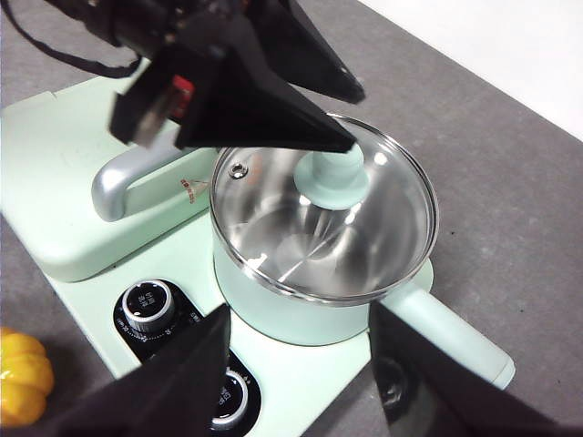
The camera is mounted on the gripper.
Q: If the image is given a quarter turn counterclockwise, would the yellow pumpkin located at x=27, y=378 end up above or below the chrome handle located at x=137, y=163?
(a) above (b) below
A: b
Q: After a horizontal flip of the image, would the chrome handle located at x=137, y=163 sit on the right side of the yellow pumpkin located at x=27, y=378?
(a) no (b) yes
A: a
